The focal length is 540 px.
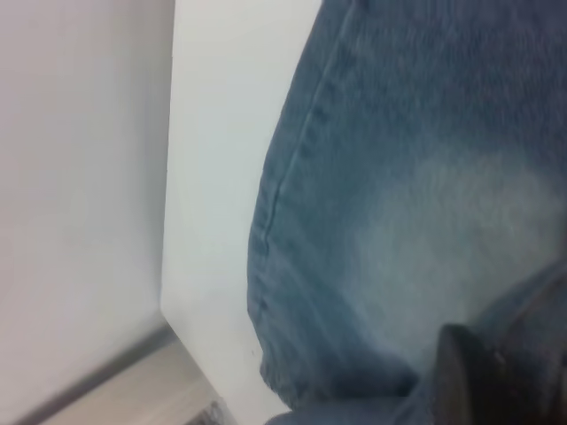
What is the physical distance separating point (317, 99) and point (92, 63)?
18.8 cm

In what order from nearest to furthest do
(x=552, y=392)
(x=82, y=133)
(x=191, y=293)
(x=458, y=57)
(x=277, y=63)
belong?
1. (x=552, y=392)
2. (x=458, y=57)
3. (x=277, y=63)
4. (x=82, y=133)
5. (x=191, y=293)

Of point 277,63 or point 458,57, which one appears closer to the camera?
point 458,57

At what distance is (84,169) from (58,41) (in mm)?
132

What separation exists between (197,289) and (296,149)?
0.381 meters

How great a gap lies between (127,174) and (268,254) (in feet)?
0.616

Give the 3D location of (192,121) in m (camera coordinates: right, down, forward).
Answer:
(-0.067, -0.075, 0.422)

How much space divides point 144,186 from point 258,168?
20.0 cm

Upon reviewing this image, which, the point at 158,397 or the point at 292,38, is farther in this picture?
the point at 158,397

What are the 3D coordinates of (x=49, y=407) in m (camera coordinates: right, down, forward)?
(-0.350, 0.292, 0.831)

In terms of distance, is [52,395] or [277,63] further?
[52,395]

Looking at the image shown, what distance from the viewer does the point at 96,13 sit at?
354mm

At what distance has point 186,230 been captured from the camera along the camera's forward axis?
57.1cm

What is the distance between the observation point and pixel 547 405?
0.359 ft

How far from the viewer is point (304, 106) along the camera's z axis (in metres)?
0.290

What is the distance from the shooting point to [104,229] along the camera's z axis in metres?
0.551

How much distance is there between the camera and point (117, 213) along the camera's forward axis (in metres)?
0.544

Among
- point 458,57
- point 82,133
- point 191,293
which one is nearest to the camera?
point 458,57

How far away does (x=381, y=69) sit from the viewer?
0.234 meters

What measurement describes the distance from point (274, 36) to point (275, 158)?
7.4 cm

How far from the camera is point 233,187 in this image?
42.2 cm

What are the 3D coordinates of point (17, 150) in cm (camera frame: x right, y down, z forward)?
(-19.0, -4.8, 39.6)

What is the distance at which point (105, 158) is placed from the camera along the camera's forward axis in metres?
0.465
